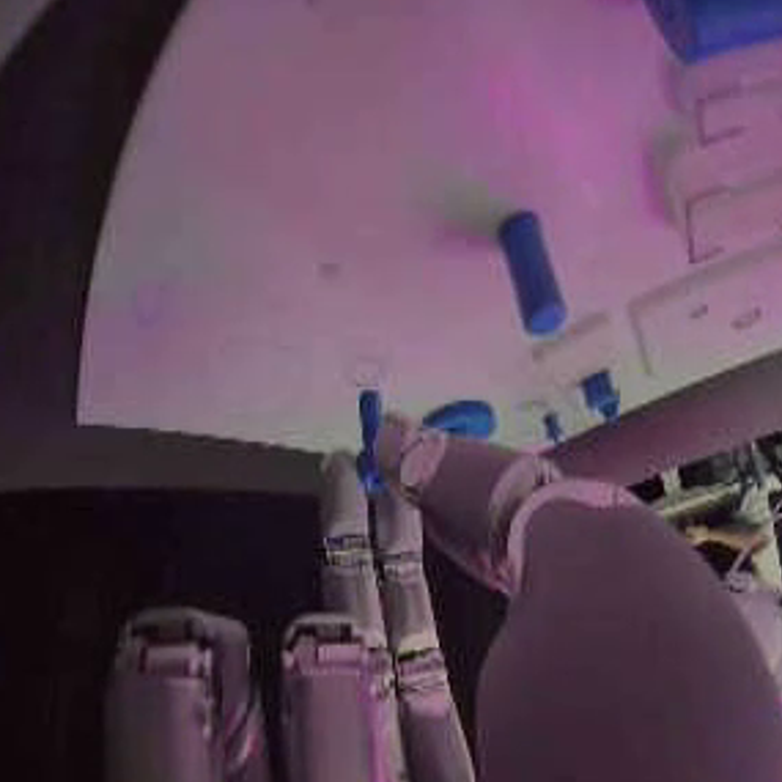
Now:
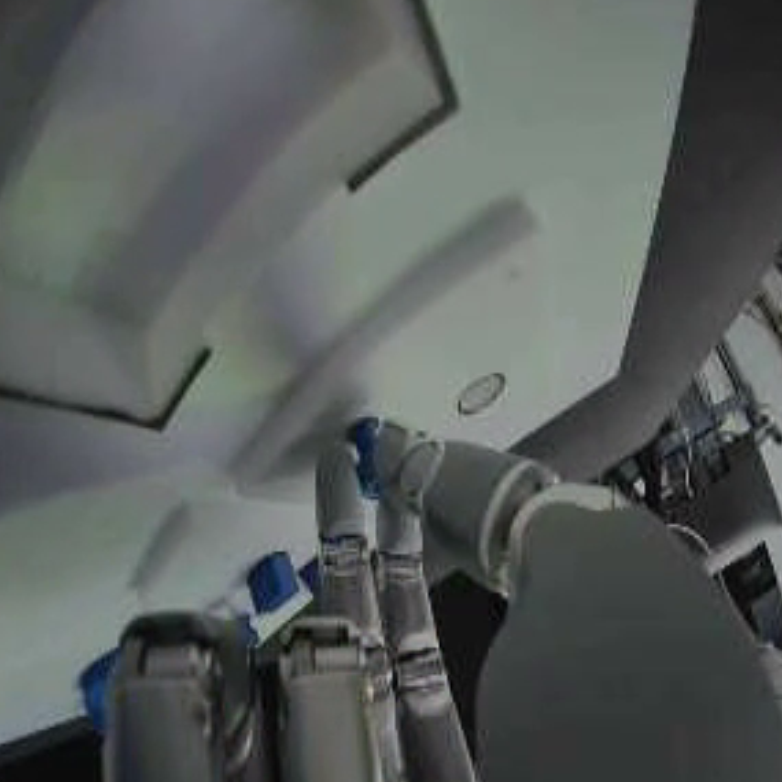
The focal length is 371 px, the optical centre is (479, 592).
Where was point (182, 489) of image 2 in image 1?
[622, 294]
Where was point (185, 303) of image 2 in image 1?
[726, 226]
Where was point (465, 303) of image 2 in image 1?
[763, 267]
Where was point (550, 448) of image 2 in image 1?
[746, 383]
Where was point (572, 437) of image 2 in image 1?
[761, 381]
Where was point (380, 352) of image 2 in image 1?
[730, 274]
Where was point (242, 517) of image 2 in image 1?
[620, 331]
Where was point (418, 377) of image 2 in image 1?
[731, 294]
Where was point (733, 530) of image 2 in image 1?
out of view
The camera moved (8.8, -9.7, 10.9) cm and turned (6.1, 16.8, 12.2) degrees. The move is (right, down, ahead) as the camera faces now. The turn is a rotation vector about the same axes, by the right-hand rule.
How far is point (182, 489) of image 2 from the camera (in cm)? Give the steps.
Match in image 1: (622, 294)
Lens distortion: too large to triangulate
Depth by eye ≈ 9.0 cm
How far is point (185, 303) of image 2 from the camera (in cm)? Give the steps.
Match in image 1: (726, 226)
Lens distortion: too large to triangulate
Depth by eye ≈ 3.9 cm
